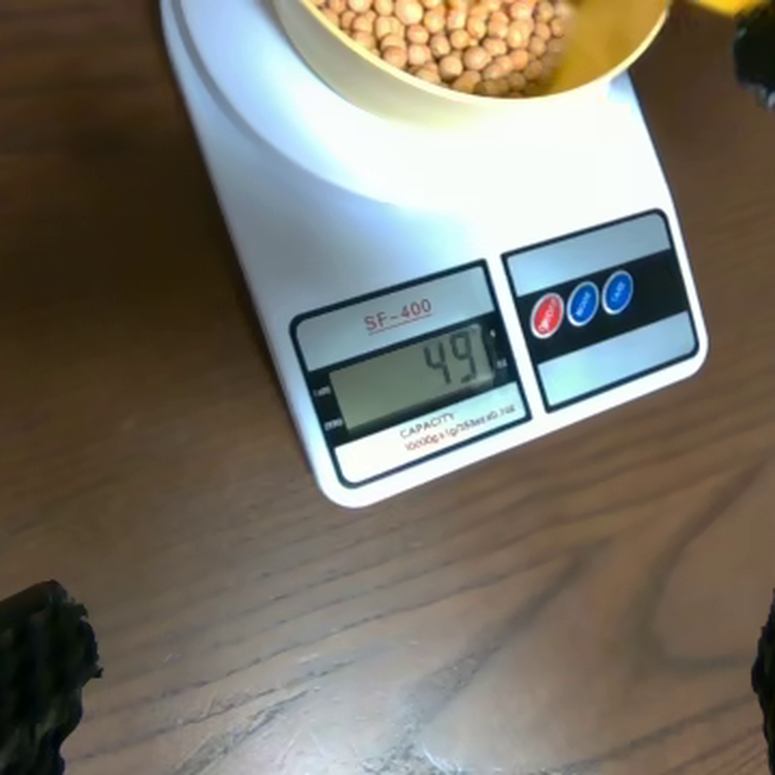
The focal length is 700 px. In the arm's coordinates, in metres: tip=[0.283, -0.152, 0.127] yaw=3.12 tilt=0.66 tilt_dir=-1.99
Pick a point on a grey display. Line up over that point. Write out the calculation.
Grey display: pixel (431, 369)
Where the gripper would land: (302, 553)
Offset right in the image ≈ 0.036 m
Offset up in the image ≈ 0.058 m
Image right, in the arm's axes = (cos(yaw), sin(yaw)) = (cos(3.12), sin(3.12)) = (-1.000, 0.022)
Image up, in the arm's axes = (-sin(yaw), cos(yaw)) = (-0.022, -1.000)
Move = offset right * image right + offset up * image up = 0.036 * (-1.000, 0.022) + 0.058 * (-0.022, -1.000) = (-0.037, -0.057) m
New position = tip + move = (0.283, -0.152) + (-0.037, -0.057) = (0.246, -0.209) m
Distance to move = sqrt((-0.037)^2 + (-0.057)^2) = 0.068 m
Lined up before the move (within 0.02 m)? 0.068 >= 0.02, so no
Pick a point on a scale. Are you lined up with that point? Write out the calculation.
Scale: pixel (463, 257)
Where the gripper would land: (302, 553)
Offset right in the image ≈ 0.045 m
Offset up in the image ≈ 0.094 m
Image right, in the arm's axes = (cos(yaw), sin(yaw)) = (cos(3.12), sin(3.12)) = (-1.000, 0.022)
Image up, in the arm's axes = (-sin(yaw), cos(yaw)) = (-0.022, -1.000)
Move = offset right * image right + offset up * image up = 0.045 * (-1.000, 0.022) + 0.094 * (-0.022, -1.000) = (-0.047, -0.093) m
New position = tip + move = (0.283, -0.152) + (-0.047, -0.093) = (0.236, -0.245) m
Distance to move = sqrt((-0.047)^2 + (-0.093)^2) = 0.104 m
Lined up (within 0.02 m)? 0.104 >= 0.02, so no
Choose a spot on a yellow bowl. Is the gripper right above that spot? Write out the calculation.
Yellow bowl: pixel (345, 72)
Where the gripper would land: (302, 553)
Offset right in the image ≈ -0.003 m
Offset up in the image ≈ 0.123 m
Image right, in the arm's axes = (cos(yaw), sin(yaw)) = (cos(3.12), sin(3.12)) = (-1.000, 0.022)
Image up, in the arm's axes = (-sin(yaw), cos(yaw)) = (-0.022, -1.000)
Move = offset right * image right + offset up * image up = -0.003 * (-1.000, 0.022) + 0.123 * (-0.022, -1.000) = (0.000, -0.123) m
New position = tip + move = (0.283, -0.152) + (0.000, -0.123) = (0.283, -0.275) m
Distance to move = sqrt(0.000^2 + (-0.123)^2) = 0.123 m
Lined up (within 0.02 m)? 0.123 >= 0.02, so no
